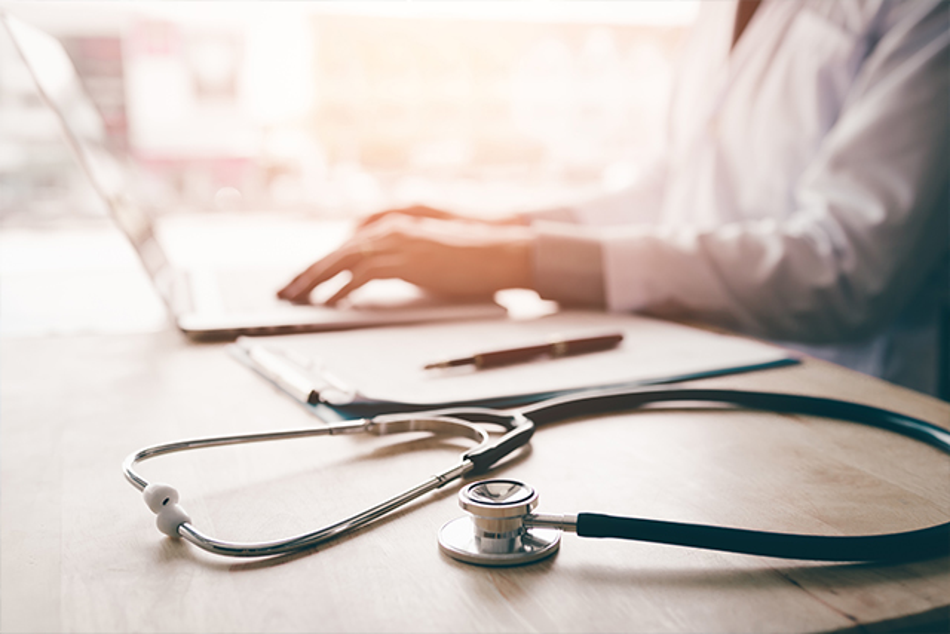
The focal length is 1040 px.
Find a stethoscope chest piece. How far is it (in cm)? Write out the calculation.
Pixel: (498, 526)
Edges: (443, 526), (560, 532)
Apparent size = sqrt((560 - 443)^2 + (532 - 526)^2) = 117 px
True size: about 4.5 cm
Depth = focal length * true size / apparent size = 1040 * 4.5 / 117 = 40.0 cm
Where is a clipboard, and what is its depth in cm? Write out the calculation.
Pixel: (410, 386)
Edges: (232, 355), (793, 355)
Apparent size = 793 - 232 = 561 px
True size: about 33.4 cm
Depth = focal length * true size / apparent size = 1040 * 33.4 / 561 = 61.9 cm
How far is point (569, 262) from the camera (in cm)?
81.0
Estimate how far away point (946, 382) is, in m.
0.890
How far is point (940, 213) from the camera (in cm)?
83.3
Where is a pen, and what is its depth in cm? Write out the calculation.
Pixel: (535, 352)
Edges: (425, 368), (622, 339)
Apparent size = sqrt((622 - 425)^2 + (368 - 339)^2) = 199 px
True size: about 12.3 cm
Depth = focal length * true size / apparent size = 1040 * 12.3 / 199 = 64.3 cm
